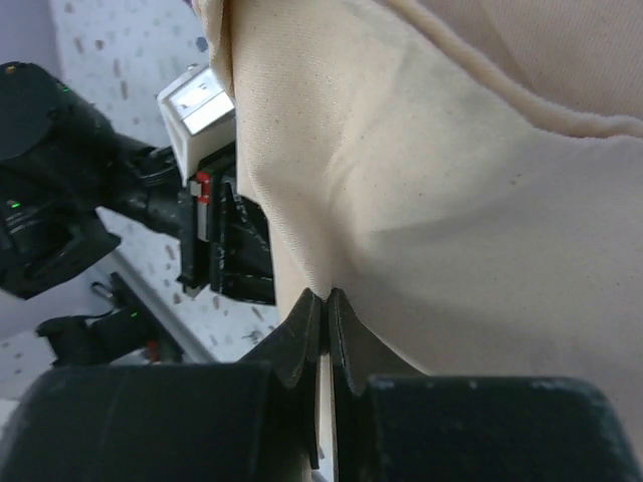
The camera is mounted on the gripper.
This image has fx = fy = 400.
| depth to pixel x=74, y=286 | 80.6 centimetres |
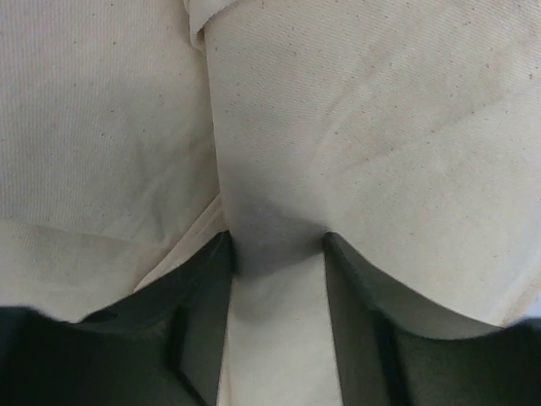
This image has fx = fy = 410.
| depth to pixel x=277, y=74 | 10.7 centimetres |
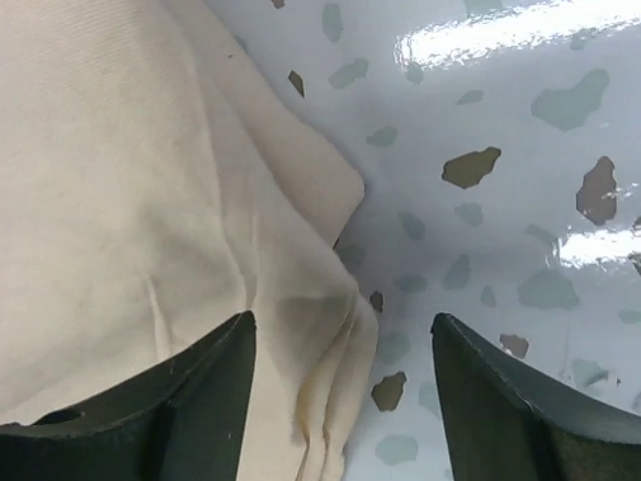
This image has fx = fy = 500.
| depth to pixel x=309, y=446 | 20.1 centimetres |
